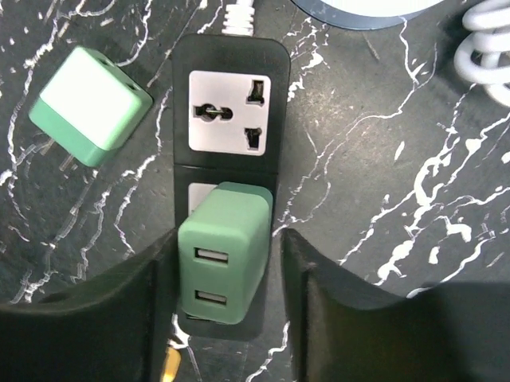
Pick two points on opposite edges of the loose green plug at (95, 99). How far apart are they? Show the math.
Real size ≈ 4.8 cm
Endpoints: (59, 143), (120, 69)
Apparent size = sqrt((120 - 59)^2 + (143 - 69)^2) = 96 px
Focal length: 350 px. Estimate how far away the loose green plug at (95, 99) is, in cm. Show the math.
Distance = focal length * real size / apparent size = 350 * 4.8 / 96 = 17.5 cm
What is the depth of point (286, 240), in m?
0.13
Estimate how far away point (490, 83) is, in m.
0.15
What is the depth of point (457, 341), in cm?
3.2
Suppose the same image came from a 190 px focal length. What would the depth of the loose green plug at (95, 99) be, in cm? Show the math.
Distance = focal length * real size / apparent size = 190 * 4.8 / 96 = 9.5 cm
